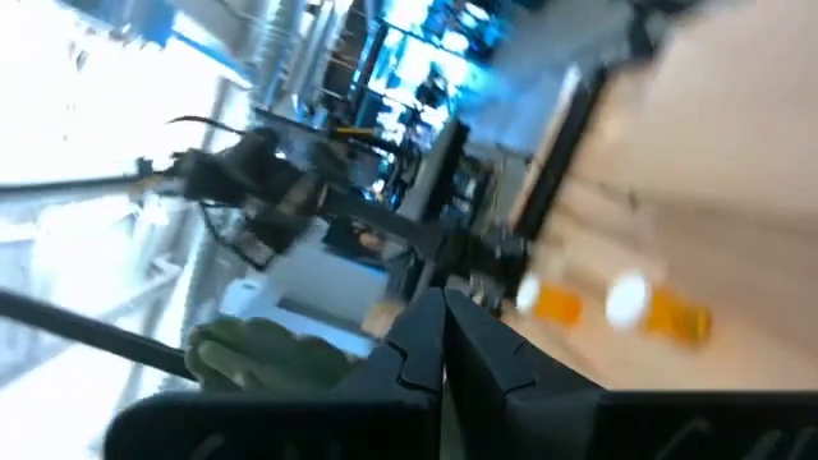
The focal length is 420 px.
**Question:** Quick one: fingertip distance to the white cap at (629,293)?
[A] 0.188 m
[B] 0.288 m
**Answer:** [B]

